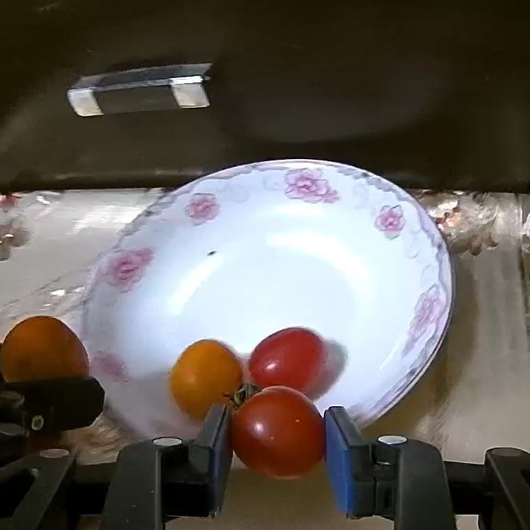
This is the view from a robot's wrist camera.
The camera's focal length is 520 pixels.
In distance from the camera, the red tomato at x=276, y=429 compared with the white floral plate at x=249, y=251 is closer.
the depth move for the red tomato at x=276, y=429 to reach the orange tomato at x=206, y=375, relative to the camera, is farther
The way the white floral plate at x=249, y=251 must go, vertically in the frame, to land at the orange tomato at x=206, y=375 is down.
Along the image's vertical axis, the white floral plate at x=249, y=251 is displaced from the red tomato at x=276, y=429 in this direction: up.
